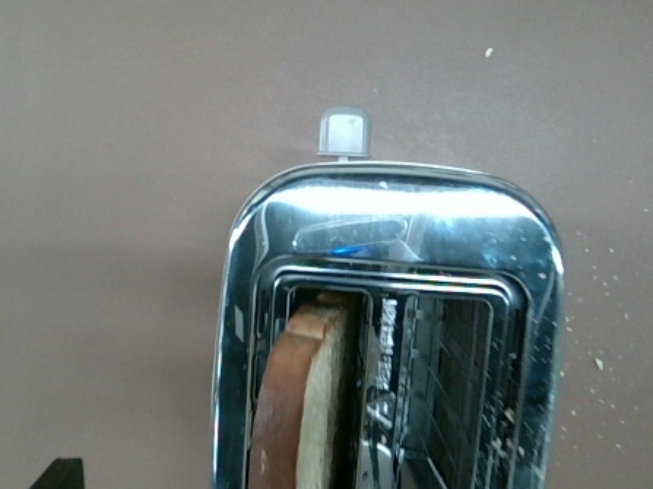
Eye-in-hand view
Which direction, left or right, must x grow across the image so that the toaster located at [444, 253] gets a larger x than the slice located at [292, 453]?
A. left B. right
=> B
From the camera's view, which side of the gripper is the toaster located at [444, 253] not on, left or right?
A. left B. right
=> A
